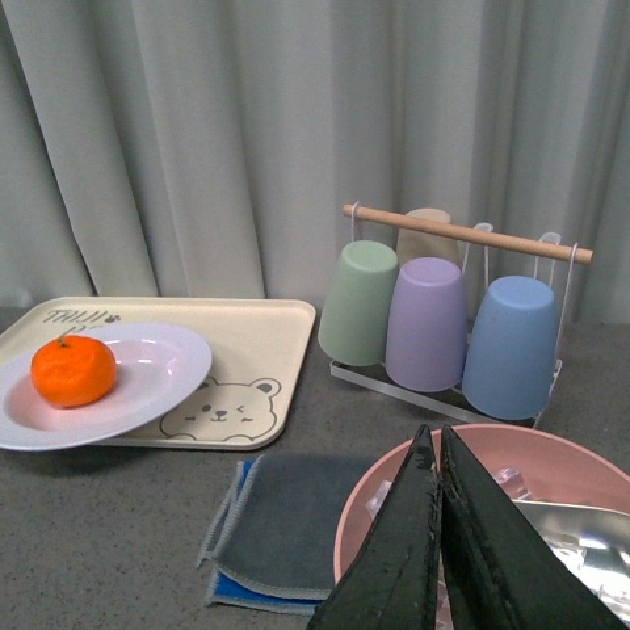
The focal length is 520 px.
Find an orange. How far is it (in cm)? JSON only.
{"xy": [72, 370], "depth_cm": 50.9}
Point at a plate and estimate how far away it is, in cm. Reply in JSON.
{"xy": [156, 376], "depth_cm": 57.0}
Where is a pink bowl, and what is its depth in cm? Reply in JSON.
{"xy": [588, 478], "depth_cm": 34.9}
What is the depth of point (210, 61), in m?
0.542
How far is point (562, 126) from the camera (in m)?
0.576
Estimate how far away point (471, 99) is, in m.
0.555
